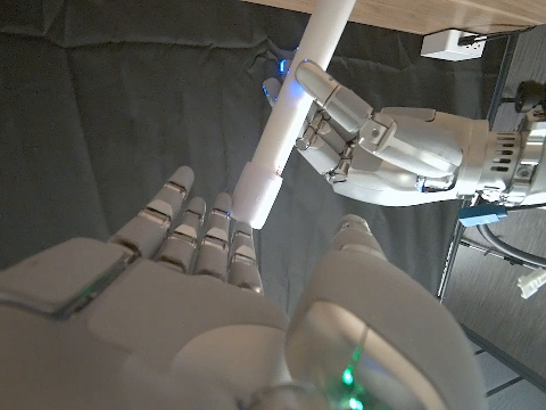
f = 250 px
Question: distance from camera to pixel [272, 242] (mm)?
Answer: about 717 millimeters

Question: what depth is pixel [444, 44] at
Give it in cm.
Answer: about 69.4 centimeters

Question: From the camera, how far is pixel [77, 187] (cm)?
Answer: about 48.3 centimeters

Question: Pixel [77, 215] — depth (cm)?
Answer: about 49.7 centimeters

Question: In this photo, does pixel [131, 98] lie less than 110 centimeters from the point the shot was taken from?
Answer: yep

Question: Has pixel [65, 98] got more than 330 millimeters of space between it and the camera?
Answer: yep

